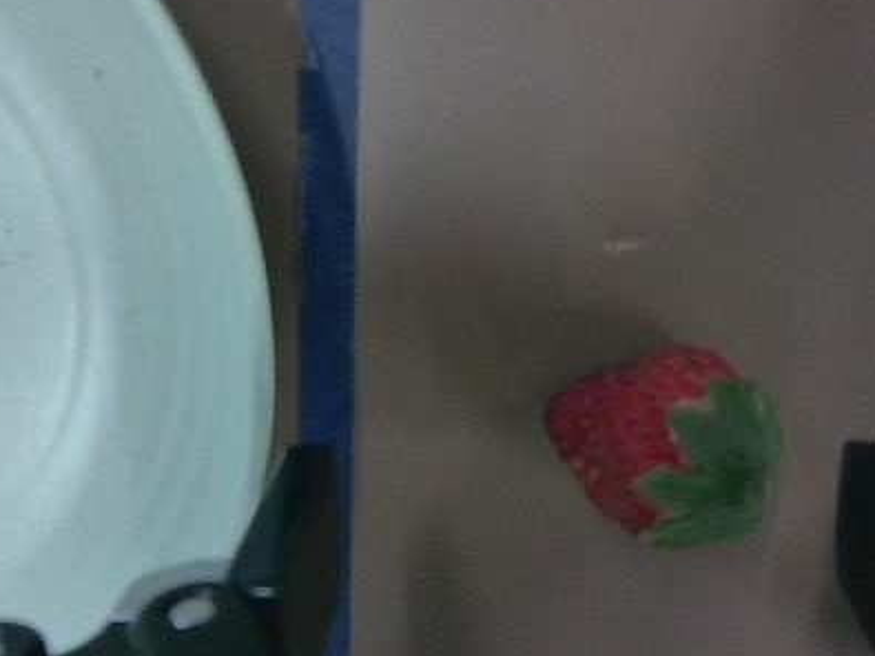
Q1. what sideways move puts the gripper in line with the plate seen at [32, 355], in centimetres?
A1. Roughly 9.3 cm left.

Q2. which way in the cam pic up or down so the jaws face the plate seen at [32, 355]
A2. Should be up.

Q3. the move, not forward, that aims the claw at the strawberry seen at [670, 439], in centimetres?
A3. Approximately 1.2 cm right and 1.0 cm up.

Q4. What is the depth gap between the gripper fingertips and the plate seen at [32, 355], along the approach direction only, in centimetres?
A4. Close to 1.7 cm.

